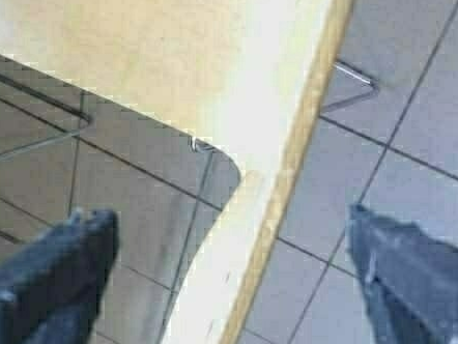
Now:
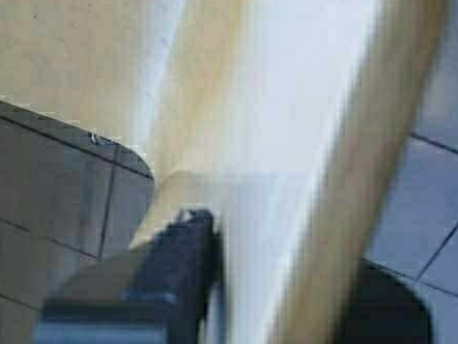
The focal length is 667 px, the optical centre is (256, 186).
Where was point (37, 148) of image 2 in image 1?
[131, 181]
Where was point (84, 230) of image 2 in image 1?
[163, 261]
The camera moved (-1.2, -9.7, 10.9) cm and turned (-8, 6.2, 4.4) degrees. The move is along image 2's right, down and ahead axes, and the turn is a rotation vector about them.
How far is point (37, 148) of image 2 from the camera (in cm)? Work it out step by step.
In image 1: (131, 181)
Lens distortion: small
With the camera's turn undone = (131, 181) rotated by (8, -6.2, -4.4) degrees = (49, 99)
Parallax in y = 99 - 148 = -49 px
Pixels from centre = 99 - 186 = -87 px
Depth = (focal length * move down - pixels from centre * move ahead) / parallax = (667 * (-9.7) - (-87) * 10.9) / (-49) = (-6469.9 - (-948.3)) / (-49) = -5521.6 / (-49) = 112.7 cm
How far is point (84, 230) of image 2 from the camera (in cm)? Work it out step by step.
In image 1: (163, 261)
Lens distortion: small
With the camera's turn undone = (163, 261) rotated by (8, -6.2, -4.4) degrees = (91, 178)
Parallax in y = 178 - 230 = -52 px
Pixels from centre = 178 - 186 = -8 px
Depth = (focal length * move down - pixels from centre * move ahead) / parallax = (667 * (-9.7) - (-8) * 10.9) / (-52) = (-6469.9 - (-87.2)) / (-52) = -6382.7 / (-52) = 122.7 cm
